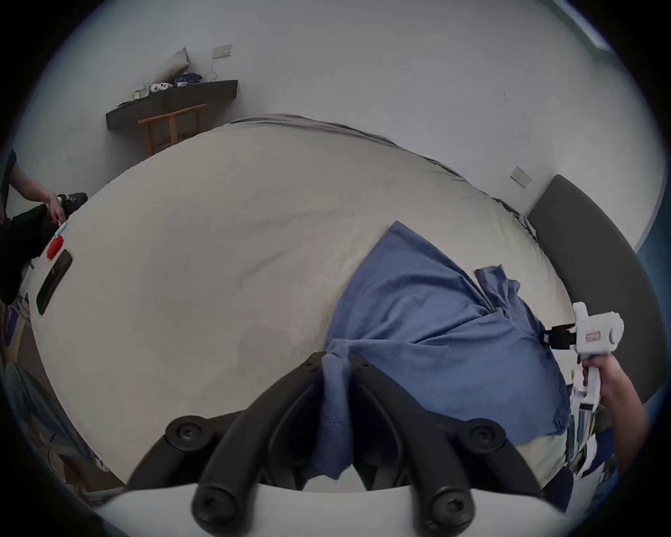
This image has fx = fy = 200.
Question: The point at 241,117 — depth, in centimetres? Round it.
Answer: 103

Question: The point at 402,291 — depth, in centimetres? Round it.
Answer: 28

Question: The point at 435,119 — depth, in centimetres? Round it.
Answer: 83

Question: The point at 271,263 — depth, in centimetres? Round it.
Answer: 27

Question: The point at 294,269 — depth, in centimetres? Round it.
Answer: 27

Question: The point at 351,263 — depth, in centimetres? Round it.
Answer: 30

